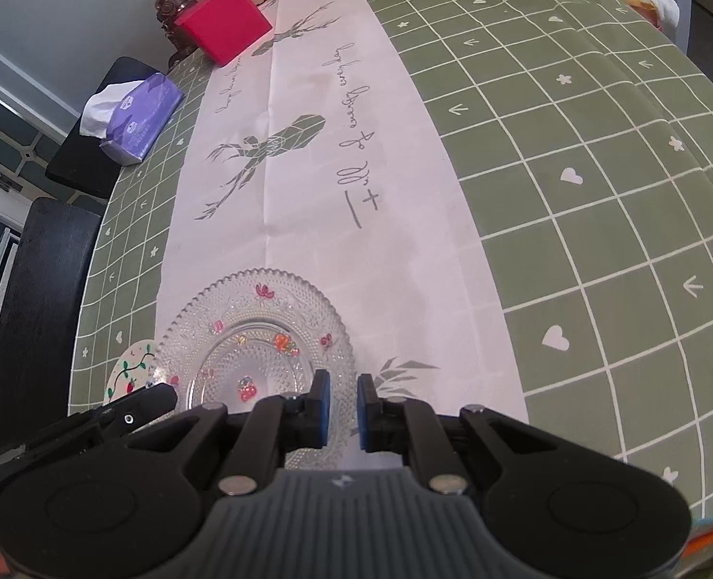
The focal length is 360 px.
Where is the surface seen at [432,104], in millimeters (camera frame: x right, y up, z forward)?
(63, 152, 264)

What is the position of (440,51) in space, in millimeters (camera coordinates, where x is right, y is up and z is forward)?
(83, 232, 288)

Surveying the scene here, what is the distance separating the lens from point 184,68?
61.6 centimetres

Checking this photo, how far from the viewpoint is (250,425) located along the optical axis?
0.080 meters

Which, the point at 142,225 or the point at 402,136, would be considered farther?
the point at 142,225

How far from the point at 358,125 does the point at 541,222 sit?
6.94 inches

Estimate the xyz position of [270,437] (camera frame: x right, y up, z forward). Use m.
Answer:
(-0.019, -0.033, 0.073)

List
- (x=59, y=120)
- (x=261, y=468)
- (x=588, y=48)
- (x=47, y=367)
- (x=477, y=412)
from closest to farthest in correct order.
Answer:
(x=261, y=468)
(x=477, y=412)
(x=588, y=48)
(x=47, y=367)
(x=59, y=120)

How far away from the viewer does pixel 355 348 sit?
0.704ft

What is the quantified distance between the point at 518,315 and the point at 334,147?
0.666 feet

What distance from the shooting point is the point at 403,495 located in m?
0.053

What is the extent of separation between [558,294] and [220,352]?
19.5 cm

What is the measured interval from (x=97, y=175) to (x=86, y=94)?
0.616 meters

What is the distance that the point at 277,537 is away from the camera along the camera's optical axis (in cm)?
4.3

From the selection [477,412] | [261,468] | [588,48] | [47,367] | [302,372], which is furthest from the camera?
[47,367]

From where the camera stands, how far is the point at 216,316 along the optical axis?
0.668ft

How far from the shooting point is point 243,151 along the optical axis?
352 millimetres

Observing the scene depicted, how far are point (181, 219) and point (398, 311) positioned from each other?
0.905ft

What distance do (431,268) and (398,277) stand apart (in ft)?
0.069

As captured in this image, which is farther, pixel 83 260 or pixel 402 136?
pixel 83 260

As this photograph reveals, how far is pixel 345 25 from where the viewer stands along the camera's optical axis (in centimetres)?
38.4

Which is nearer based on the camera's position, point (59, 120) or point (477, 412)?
point (477, 412)

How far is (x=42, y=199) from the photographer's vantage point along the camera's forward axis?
1.373 feet
